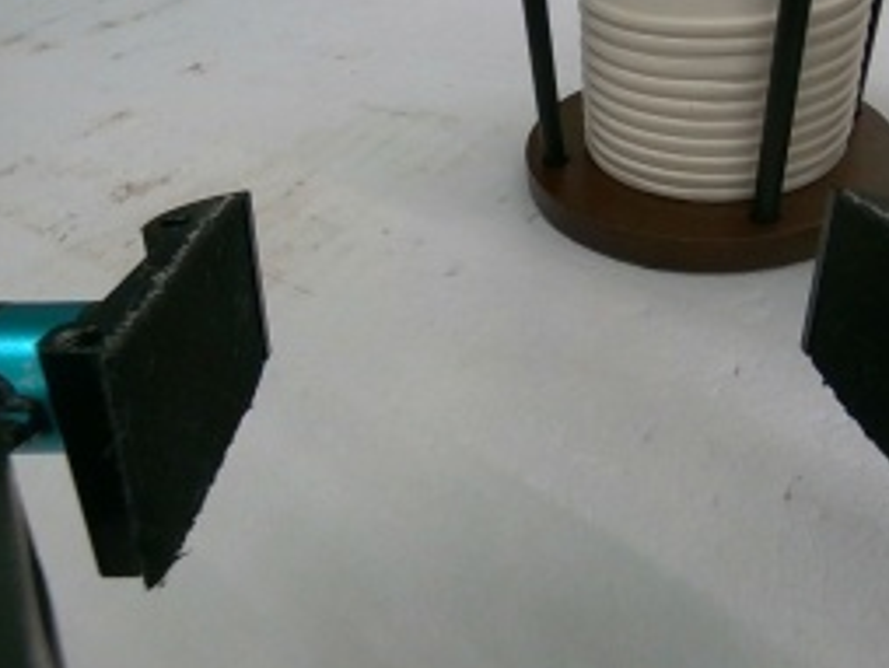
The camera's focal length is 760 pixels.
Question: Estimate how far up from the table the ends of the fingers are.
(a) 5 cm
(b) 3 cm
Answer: a

